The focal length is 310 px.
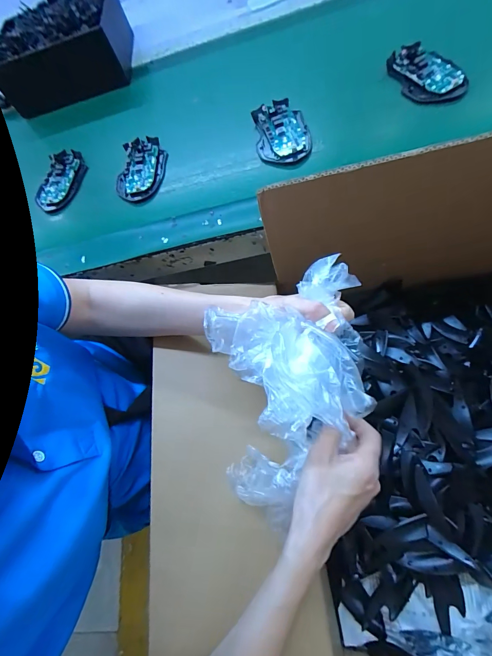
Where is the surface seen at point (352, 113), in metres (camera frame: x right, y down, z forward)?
(0.151, -0.306, 0.446)

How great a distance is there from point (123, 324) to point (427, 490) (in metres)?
0.411

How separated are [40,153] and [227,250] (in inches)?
19.41

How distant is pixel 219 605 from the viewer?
300 millimetres

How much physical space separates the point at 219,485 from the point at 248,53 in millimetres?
701

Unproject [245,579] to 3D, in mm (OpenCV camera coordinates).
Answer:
(0, 251, 312)

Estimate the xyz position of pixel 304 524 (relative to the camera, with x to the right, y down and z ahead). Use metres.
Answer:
(0.048, 0.161, 0.256)

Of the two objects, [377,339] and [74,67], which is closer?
[377,339]

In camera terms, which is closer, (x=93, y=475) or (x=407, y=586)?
(x=93, y=475)

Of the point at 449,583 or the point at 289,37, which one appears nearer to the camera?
the point at 449,583

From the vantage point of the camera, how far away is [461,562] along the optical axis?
355 millimetres

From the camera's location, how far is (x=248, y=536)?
0.335 meters

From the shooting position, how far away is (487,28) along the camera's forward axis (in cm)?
48.9

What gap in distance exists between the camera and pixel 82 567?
260mm

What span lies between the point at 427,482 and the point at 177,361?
0.337 meters

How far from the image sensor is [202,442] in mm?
384

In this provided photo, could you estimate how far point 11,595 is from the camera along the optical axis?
0.202 m

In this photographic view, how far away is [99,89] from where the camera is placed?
62.3cm

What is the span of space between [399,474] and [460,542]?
0.089 m

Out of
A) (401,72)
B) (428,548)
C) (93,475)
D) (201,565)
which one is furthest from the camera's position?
(401,72)

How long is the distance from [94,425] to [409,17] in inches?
29.15

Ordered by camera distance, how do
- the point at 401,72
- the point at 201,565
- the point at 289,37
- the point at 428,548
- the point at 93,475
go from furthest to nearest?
1. the point at 289,37
2. the point at 401,72
3. the point at 428,548
4. the point at 201,565
5. the point at 93,475

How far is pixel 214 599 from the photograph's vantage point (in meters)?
0.302
